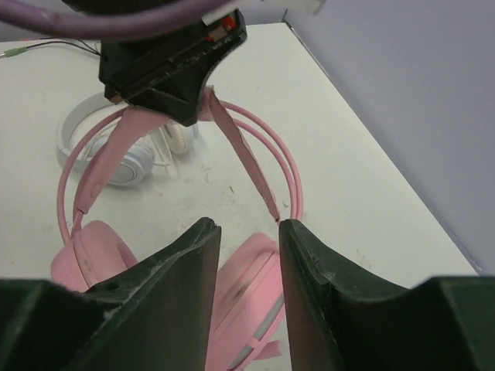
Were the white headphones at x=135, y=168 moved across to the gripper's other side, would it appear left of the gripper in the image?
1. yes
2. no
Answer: 2
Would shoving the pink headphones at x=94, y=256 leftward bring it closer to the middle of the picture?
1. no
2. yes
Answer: 1
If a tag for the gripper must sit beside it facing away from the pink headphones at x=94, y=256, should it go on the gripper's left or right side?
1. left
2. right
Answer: 2
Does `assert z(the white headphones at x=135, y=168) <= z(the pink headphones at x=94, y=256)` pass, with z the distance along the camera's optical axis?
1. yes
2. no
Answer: 2
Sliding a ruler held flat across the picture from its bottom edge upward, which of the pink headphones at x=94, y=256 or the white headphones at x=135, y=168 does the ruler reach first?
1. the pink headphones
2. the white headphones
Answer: 1
